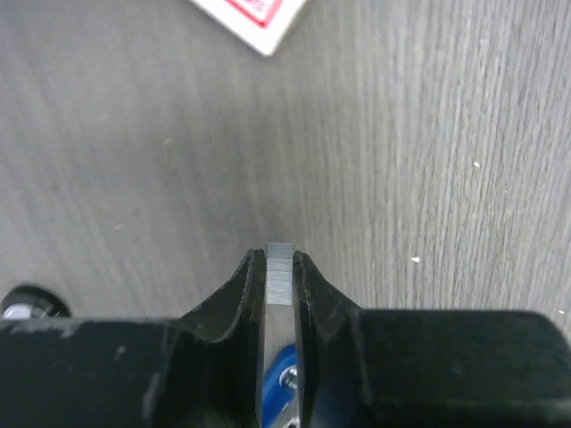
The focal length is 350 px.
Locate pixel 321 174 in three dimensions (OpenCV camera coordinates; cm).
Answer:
(1.5, -1.7, 14.7)

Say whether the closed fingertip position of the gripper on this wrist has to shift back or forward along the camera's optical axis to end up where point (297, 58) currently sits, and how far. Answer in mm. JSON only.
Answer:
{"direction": "back", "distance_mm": 22}

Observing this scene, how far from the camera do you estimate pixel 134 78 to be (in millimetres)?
136

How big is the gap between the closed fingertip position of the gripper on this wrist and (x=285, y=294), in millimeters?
17

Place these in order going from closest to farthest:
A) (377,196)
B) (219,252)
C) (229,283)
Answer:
(229,283) < (377,196) < (219,252)

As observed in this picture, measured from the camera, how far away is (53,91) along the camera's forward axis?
0.464 feet

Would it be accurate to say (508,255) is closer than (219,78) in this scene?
No

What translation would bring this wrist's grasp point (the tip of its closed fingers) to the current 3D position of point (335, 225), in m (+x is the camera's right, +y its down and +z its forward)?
(0.026, -0.014, 0.008)

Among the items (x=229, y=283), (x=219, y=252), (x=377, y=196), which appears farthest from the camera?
(x=219, y=252)

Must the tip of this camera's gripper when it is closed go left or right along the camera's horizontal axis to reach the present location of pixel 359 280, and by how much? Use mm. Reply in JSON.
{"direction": "right", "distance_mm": 39}

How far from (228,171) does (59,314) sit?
0.134 metres

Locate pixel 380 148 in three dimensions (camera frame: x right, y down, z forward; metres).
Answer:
(0.038, -0.027, 0.140)

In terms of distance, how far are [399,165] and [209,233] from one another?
9.0cm

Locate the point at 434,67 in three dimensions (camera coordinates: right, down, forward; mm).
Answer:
(53, -53, 124)

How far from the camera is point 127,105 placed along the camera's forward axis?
0.141 meters

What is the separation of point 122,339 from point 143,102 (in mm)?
129

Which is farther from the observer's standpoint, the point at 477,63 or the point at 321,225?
the point at 321,225

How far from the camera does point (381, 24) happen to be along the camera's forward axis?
120 millimetres

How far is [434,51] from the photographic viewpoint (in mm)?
122

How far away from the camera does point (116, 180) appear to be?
158mm

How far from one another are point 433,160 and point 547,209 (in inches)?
2.14

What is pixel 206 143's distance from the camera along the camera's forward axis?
5.73 inches

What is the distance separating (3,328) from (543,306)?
0.205 meters

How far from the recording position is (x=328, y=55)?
126 mm

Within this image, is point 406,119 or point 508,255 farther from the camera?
point 508,255

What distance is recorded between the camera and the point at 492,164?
0.454ft

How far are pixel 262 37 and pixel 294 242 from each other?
0.088 meters
